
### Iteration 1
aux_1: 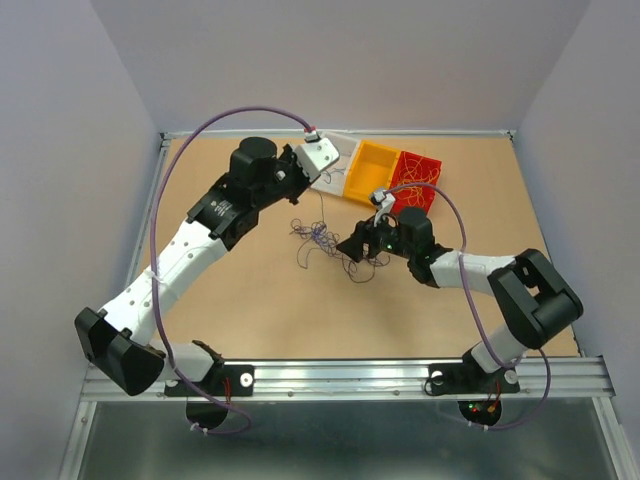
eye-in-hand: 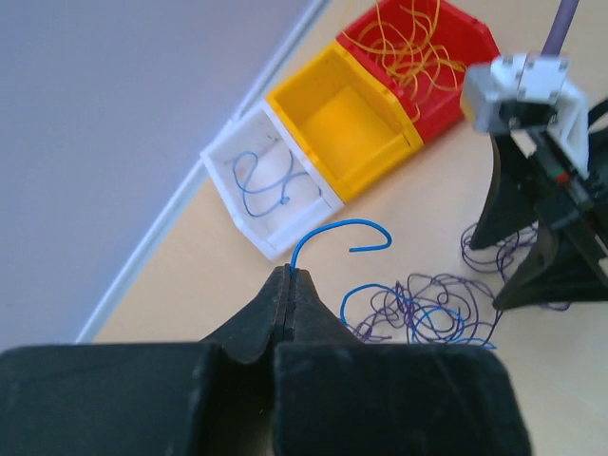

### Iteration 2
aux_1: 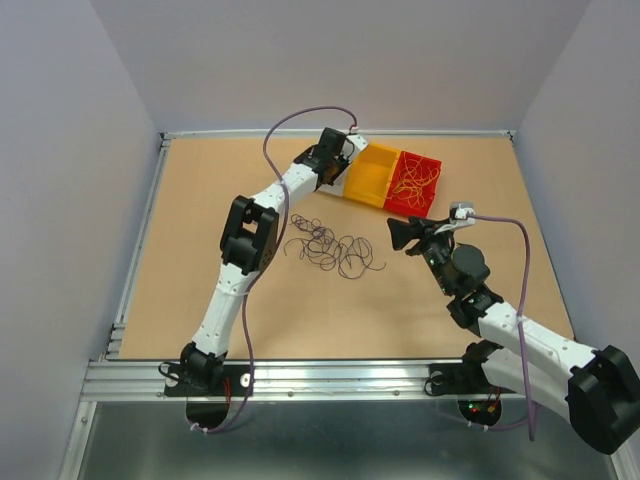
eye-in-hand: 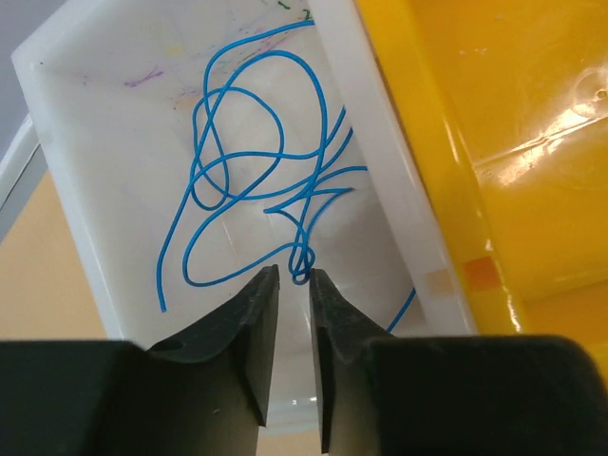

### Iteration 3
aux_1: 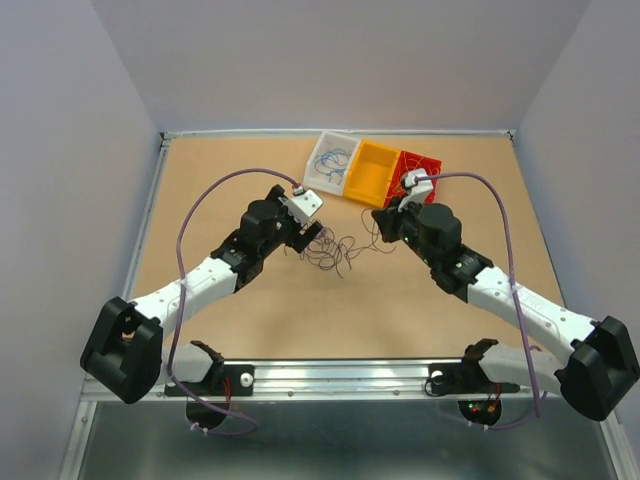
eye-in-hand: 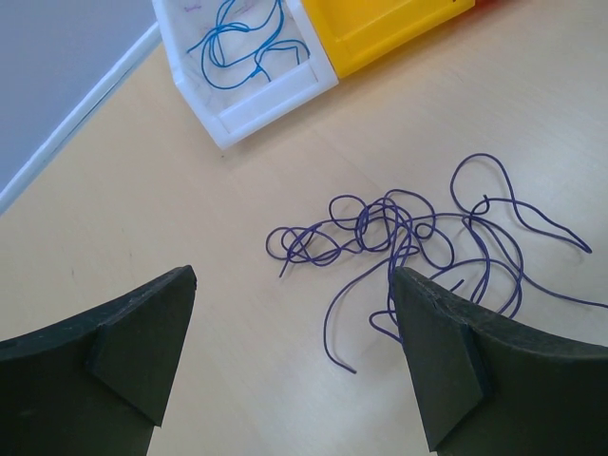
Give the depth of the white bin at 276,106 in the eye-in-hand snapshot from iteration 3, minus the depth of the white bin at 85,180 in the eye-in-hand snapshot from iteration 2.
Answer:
18.6 cm
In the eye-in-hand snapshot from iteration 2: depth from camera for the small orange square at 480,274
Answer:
8.2 cm
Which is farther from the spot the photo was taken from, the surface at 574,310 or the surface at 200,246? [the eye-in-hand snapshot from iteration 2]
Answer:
the surface at 200,246
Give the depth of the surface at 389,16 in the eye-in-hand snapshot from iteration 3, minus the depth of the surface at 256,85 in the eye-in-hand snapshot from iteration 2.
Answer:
11.4 cm
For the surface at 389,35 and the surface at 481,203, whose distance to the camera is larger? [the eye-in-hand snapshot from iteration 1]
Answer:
the surface at 389,35
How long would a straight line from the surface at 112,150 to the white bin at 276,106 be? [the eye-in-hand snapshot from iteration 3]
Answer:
22.7 cm
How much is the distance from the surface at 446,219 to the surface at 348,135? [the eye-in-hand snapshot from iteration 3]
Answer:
11.3 cm
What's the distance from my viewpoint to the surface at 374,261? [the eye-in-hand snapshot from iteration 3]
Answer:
29.0 cm
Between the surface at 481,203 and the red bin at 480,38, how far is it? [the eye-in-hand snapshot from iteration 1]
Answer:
18.4 cm
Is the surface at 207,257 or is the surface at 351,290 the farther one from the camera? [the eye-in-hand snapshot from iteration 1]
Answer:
the surface at 207,257
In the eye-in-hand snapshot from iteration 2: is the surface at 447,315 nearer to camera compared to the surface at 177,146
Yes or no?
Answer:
yes
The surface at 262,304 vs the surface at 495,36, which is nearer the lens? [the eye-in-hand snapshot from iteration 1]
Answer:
the surface at 262,304
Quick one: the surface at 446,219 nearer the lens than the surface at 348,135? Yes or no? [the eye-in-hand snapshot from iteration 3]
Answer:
yes
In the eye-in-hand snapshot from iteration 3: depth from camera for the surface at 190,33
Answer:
37.1 cm
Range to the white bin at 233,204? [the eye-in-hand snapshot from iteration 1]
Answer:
47.1 cm
